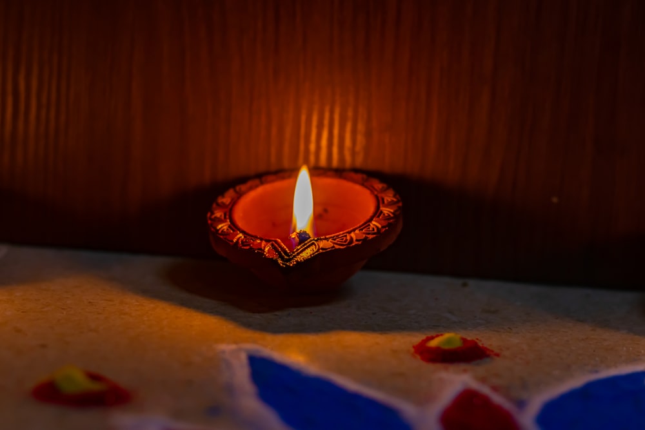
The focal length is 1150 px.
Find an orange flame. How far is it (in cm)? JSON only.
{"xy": [303, 204], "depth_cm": 48.4}
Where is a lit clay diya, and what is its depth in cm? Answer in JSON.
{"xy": [293, 249], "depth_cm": 46.1}
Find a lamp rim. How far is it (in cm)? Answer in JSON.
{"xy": [316, 244], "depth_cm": 46.0}
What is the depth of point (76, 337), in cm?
43.0
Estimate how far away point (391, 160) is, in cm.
52.1
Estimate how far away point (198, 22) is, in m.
0.524
